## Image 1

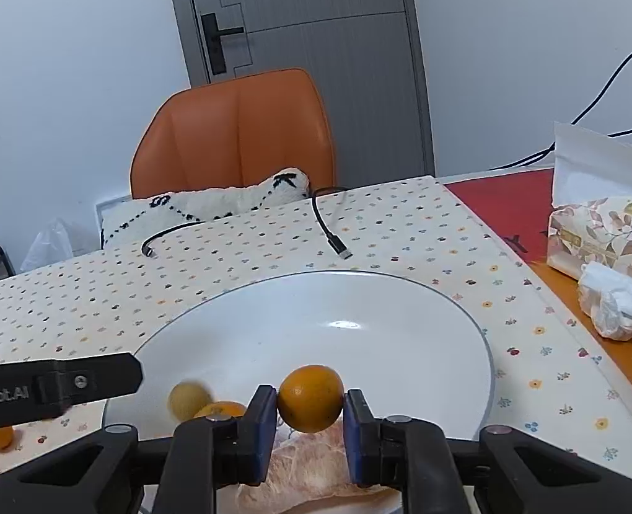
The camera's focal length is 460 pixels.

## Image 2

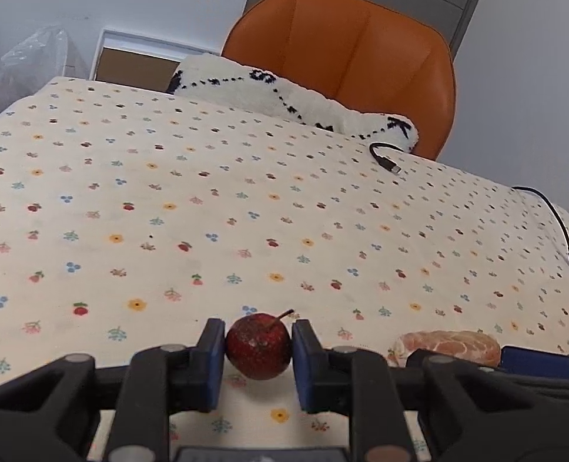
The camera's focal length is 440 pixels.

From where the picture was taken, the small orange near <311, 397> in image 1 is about thirteen centimetres away.
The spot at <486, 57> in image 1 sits one hundred twenty centimetres from the camera.
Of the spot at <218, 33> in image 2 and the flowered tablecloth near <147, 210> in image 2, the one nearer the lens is the flowered tablecloth near <147, 210> in image 2.
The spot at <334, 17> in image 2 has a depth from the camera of eighty-three centimetres.
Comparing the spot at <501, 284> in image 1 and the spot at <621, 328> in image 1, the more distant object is the spot at <501, 284> in image 1.
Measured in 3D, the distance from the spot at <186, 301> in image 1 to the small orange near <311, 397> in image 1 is twenty-nine centimetres.
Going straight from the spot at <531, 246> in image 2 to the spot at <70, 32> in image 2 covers one hundred fifty-nine centimetres.
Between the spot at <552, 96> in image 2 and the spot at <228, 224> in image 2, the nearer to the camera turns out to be the spot at <228, 224> in image 2.
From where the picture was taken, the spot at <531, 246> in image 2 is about forty-one centimetres away.
